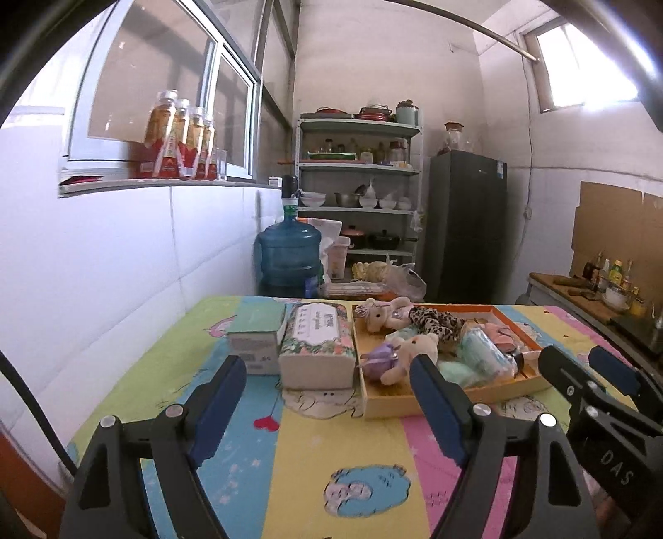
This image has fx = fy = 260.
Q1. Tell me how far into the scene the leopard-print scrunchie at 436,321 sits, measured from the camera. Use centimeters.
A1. Approximately 32.7cm.

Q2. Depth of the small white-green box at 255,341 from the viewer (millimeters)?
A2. Estimated at 290mm.

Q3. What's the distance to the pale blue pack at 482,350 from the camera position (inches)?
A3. The pale blue pack at 482,350 sits about 10.1in away.

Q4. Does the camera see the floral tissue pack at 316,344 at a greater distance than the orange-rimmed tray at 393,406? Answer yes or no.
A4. yes

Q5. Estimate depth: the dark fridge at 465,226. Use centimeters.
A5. It's 173.1cm away.

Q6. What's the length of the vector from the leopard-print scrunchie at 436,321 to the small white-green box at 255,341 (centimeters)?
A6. Looks like 24.0cm.

